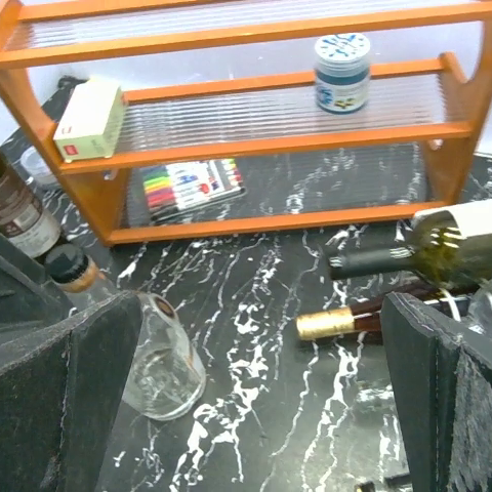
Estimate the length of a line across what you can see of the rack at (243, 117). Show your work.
Actual size ≈ 48.7 cm
Edges: (18, 122), (484, 122)
Size in pixels = 484 - 18 = 466 px
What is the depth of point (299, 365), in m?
0.512
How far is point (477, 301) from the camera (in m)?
0.371
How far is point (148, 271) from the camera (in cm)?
60.8
